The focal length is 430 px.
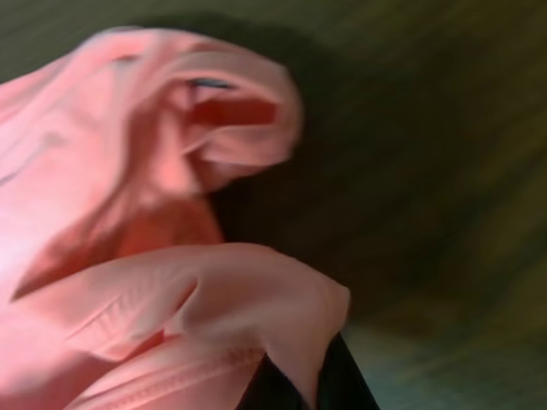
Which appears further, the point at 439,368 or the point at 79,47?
the point at 79,47

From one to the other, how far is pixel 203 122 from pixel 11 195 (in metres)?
0.076

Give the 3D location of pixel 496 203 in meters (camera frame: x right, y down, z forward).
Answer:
(0.071, -0.001, 0.131)

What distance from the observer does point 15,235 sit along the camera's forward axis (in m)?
0.160

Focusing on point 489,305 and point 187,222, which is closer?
point 489,305

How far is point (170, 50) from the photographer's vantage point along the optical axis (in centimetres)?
14.7

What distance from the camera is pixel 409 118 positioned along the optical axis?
142 millimetres

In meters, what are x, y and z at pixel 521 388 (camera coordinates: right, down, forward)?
(0.075, 0.055, 0.122)

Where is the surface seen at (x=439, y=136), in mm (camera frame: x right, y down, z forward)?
(56, -23, 139)

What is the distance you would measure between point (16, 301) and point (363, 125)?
0.450 ft

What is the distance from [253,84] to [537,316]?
11.6 centimetres

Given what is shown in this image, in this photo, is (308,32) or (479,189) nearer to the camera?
(479,189)

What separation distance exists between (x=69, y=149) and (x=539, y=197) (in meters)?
0.160

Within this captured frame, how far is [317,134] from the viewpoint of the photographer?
15.1 cm

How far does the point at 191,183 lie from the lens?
0.151 m

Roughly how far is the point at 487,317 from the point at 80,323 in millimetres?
132

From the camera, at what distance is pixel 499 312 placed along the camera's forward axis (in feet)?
0.415

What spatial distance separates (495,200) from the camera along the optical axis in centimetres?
13.1

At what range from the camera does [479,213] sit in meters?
0.132

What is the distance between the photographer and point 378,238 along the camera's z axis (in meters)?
0.140

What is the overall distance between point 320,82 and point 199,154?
50mm
